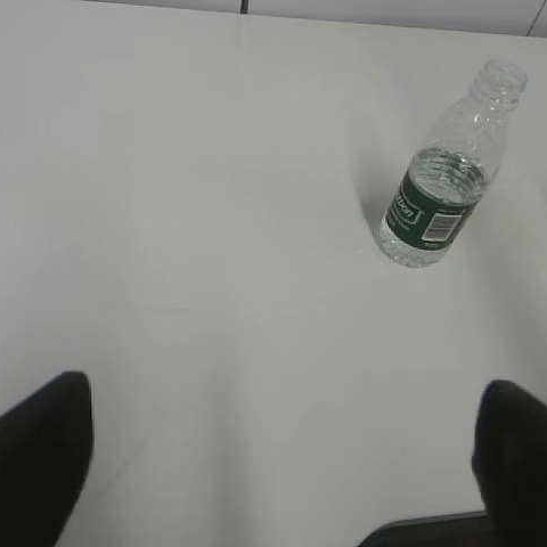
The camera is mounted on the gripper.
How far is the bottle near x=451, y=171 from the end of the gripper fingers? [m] 0.308 m
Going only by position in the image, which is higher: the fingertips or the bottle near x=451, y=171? the bottle near x=451, y=171
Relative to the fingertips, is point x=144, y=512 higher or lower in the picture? lower
